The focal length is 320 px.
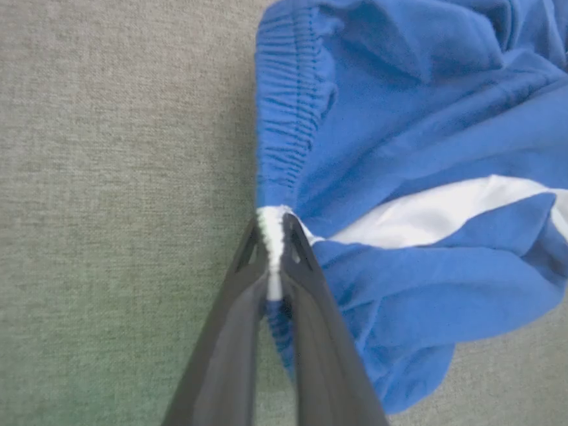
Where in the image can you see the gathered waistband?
[290,97]

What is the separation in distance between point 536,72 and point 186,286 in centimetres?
16.2

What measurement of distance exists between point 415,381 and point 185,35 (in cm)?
15.6

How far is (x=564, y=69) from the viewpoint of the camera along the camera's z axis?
0.515 feet

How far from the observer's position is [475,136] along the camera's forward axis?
11.6 cm

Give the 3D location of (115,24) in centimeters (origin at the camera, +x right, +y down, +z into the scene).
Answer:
(-6.5, -7.3, 11.3)

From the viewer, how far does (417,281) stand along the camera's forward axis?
9.9 cm

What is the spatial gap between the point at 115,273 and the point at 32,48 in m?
0.085

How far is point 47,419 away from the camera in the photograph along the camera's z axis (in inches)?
3.51

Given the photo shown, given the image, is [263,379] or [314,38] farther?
[263,379]

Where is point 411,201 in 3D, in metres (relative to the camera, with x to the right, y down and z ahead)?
(0.044, -0.004, 0.111)

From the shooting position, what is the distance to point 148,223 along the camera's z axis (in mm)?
107

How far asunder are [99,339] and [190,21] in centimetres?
12.5

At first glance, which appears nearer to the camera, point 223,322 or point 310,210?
point 223,322

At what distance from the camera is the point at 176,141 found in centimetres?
11.4

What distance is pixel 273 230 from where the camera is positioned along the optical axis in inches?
3.40

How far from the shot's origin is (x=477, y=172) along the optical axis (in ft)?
0.391

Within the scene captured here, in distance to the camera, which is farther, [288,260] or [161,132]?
[161,132]
